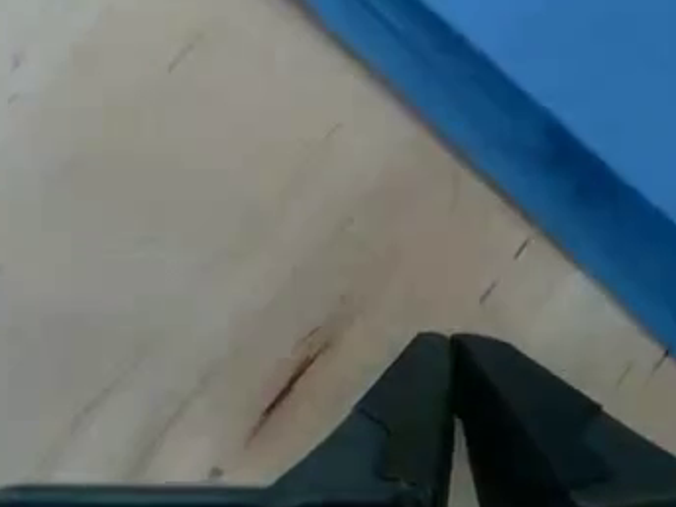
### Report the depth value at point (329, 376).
10.0 centimetres

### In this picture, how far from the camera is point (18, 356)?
10.0 centimetres

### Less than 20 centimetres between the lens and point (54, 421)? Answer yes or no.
Yes

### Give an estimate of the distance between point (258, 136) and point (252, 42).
1.5 centimetres

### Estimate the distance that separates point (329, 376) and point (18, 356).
4.7 centimetres

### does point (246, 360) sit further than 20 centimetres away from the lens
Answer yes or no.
No

